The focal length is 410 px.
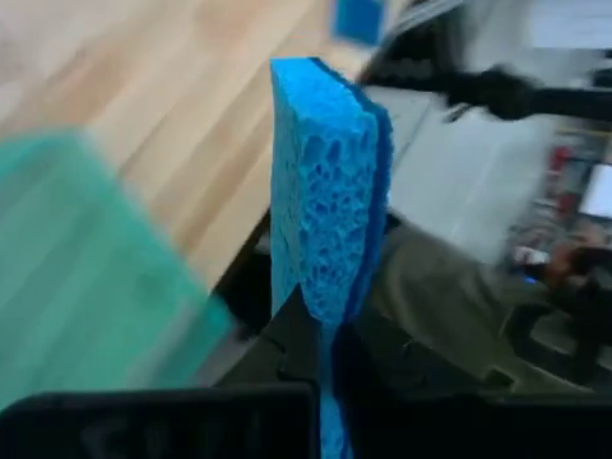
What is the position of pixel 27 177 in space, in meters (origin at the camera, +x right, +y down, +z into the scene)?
(-0.204, -0.038, 0.293)

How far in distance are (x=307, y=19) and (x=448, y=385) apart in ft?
1.64

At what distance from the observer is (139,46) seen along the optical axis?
33.3 centimetres

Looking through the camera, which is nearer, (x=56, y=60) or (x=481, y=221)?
(x=56, y=60)

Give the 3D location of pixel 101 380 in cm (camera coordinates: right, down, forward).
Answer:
(-19.9, 14.6, 39.0)

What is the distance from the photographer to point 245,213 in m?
0.49

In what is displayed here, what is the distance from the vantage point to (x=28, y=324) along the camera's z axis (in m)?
0.32

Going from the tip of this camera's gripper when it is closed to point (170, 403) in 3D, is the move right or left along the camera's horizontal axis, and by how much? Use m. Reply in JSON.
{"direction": "left", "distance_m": 0.018}

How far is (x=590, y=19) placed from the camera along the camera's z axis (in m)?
3.58

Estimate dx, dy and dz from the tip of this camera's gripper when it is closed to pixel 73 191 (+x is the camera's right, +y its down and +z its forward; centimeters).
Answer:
(-19.2, -5.0, 21.3)

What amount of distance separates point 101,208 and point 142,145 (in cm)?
6.5

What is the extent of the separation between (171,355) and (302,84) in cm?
36.9

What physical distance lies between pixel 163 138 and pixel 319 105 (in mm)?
328

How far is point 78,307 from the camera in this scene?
0.35 metres

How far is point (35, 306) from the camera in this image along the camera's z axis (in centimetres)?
32.2

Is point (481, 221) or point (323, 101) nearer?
point (323, 101)

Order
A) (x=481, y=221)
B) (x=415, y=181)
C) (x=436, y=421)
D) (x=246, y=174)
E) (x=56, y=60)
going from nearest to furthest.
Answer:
(x=436, y=421)
(x=56, y=60)
(x=246, y=174)
(x=415, y=181)
(x=481, y=221)

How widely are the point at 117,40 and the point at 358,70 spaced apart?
1.195 ft

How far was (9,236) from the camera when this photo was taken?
0.29 m

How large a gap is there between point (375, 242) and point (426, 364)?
0.03 metres

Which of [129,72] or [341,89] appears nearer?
[341,89]

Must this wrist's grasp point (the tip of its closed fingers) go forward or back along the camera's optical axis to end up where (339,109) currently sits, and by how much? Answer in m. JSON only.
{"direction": "back", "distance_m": 0.033}

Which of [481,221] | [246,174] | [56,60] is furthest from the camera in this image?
[481,221]

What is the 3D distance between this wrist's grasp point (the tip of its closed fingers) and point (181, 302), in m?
0.37

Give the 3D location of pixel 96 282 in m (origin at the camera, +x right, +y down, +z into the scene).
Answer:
(-0.186, 0.047, 0.359)

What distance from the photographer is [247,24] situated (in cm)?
41.6

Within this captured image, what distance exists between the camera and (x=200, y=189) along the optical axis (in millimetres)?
426
